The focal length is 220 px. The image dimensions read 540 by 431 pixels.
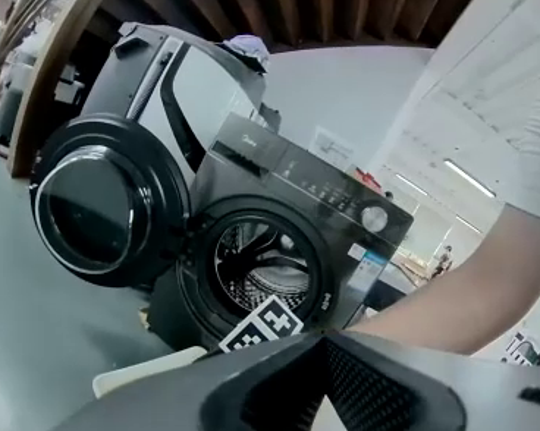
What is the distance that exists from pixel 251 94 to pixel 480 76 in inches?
89.94

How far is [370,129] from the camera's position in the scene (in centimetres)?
177.6

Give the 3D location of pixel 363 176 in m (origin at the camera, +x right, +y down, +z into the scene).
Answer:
(0.575, -0.248, 1.288)

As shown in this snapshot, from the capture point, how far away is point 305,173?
546 millimetres

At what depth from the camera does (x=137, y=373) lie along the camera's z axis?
0.517m

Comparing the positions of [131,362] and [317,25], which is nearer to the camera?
[131,362]

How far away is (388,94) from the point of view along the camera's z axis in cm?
168.1

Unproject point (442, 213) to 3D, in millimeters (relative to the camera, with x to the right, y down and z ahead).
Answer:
(4366, -61, 4588)

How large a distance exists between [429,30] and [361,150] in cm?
135.4

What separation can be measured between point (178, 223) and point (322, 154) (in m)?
0.470

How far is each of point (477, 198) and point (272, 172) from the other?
5.365m

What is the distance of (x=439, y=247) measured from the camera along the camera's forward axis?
4.618 meters

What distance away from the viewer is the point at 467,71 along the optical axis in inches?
55.70

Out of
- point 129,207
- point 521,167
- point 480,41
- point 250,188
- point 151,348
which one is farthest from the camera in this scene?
point 521,167

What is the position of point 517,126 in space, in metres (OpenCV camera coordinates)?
(2.675, -1.035, 1.420)

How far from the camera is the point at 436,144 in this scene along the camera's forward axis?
305.5 centimetres

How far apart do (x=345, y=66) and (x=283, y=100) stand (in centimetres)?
65.3

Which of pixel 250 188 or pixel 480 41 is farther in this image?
pixel 480 41

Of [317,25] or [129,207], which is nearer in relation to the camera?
[129,207]

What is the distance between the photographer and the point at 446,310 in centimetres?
20.5

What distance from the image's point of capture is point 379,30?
143.8 centimetres

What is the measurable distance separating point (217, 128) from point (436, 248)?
606.4cm

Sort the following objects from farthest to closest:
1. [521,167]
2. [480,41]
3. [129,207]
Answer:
[521,167]
[480,41]
[129,207]
